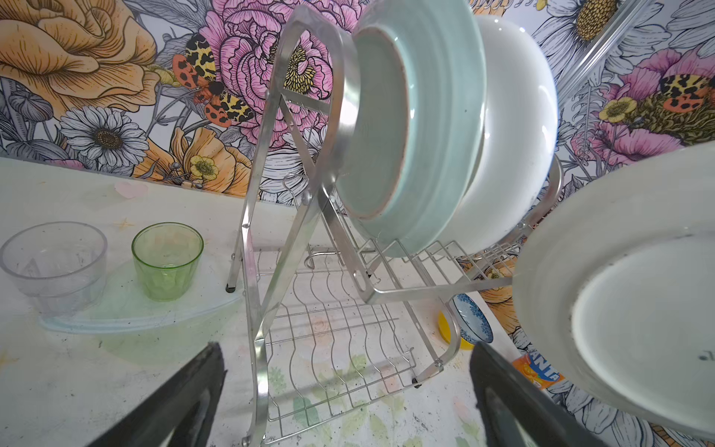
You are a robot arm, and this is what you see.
[request] distance from fingertips to the cream plate at 614,278? Reply in plain English.
[reply] The Euclidean distance from the gripper fingertips to the cream plate at 614,278 is 18.4 centimeters.
